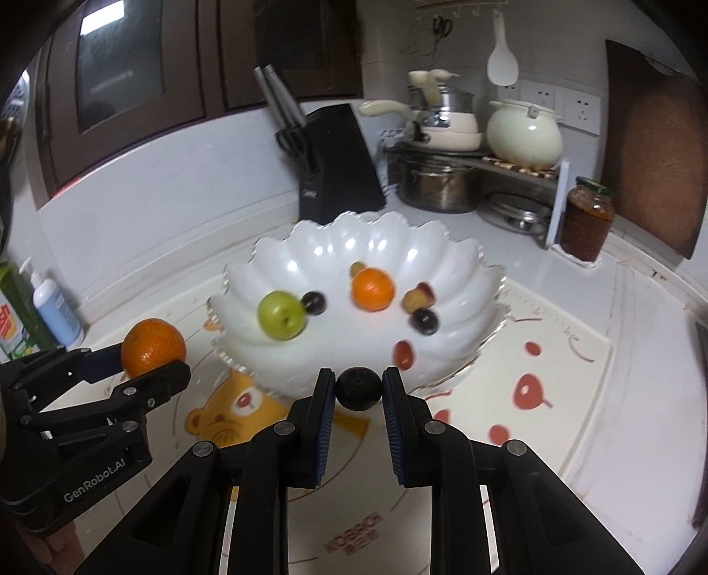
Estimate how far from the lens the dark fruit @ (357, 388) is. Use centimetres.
It's about 11.1 centimetres away.
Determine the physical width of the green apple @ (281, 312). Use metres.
Approximately 0.045 metres.
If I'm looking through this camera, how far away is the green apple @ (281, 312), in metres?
Maybe 0.250 metres.
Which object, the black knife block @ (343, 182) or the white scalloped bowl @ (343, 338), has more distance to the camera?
The black knife block, it's more distant.
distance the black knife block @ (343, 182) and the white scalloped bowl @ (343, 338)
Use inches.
Around 12.3 inches, point to point.
